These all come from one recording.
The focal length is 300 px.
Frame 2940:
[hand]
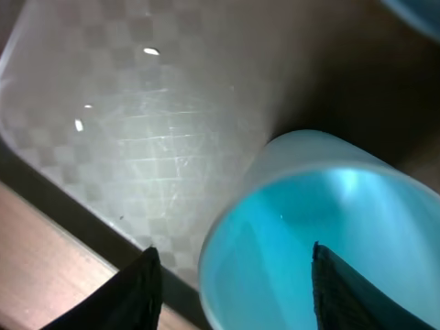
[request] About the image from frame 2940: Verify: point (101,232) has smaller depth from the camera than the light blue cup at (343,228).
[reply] no
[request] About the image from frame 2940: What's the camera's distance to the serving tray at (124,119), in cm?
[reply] 16.7 centimeters
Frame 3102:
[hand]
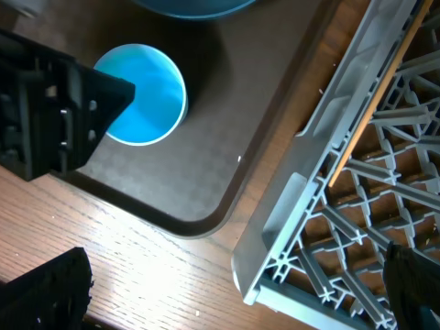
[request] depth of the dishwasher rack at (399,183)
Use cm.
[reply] 29.4 centimeters
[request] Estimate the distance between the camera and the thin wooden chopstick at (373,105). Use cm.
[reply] 21.9 centimeters
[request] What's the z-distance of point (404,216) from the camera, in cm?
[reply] 29.9 centimeters
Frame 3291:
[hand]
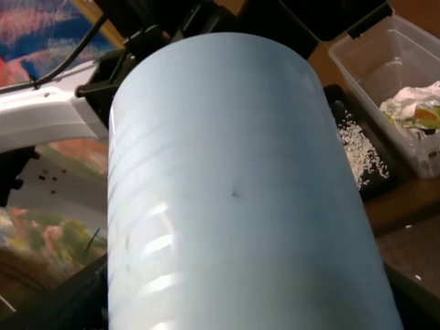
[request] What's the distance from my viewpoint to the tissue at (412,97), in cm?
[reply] 47.0 centimeters
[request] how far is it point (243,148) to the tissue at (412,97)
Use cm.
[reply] 51.8 centimeters
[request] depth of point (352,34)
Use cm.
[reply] 15.1 centimeters
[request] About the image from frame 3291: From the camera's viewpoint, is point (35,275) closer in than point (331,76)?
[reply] no
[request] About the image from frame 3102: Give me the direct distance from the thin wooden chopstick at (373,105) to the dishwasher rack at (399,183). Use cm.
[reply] 11.9 centimeters
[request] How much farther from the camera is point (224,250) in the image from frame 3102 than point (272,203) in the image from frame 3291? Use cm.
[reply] 26.9 centimeters
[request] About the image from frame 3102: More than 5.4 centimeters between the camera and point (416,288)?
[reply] yes
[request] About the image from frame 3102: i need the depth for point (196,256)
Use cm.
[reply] 33.4 centimeters
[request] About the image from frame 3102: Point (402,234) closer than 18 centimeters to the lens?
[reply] no
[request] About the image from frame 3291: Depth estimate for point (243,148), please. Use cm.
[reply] 6.8 centimeters
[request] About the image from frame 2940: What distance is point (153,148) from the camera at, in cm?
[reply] 16.9 centimeters
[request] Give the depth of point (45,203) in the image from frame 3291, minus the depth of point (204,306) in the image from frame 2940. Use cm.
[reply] 28.8 centimeters
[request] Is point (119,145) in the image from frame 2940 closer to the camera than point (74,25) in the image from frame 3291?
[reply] yes
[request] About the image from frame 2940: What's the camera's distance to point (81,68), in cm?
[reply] 16.1 centimeters
